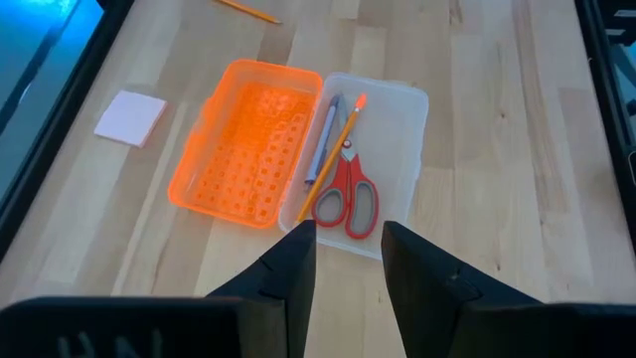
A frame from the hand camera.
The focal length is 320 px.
Seen from the camera, pixel (x=67, y=198) lies at a depth of 16.0 inches.
Pixel (x=376, y=147) appears at a camera distance of 16.1 inches.
The distance from the camera to pixel (x=144, y=46) is 19.7 inches.
The distance between the lens and pixel (x=418, y=40) is 18.9 inches.
